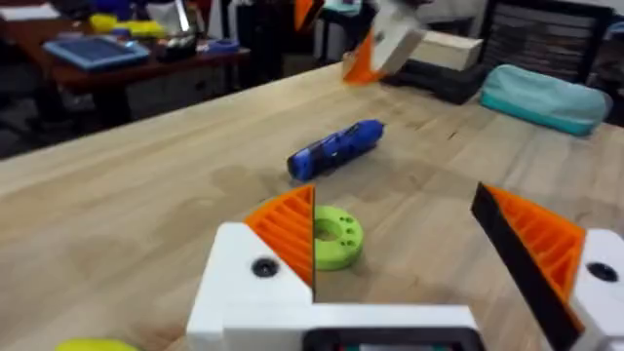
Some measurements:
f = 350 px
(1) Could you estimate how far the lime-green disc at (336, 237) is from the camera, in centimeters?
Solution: 41.1 centimeters
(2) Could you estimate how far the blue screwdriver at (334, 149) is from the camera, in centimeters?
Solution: 52.7 centimeters
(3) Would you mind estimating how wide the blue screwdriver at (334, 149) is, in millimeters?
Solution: 50 millimeters
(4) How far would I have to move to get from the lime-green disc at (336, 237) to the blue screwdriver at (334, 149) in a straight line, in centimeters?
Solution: 16.1 centimeters
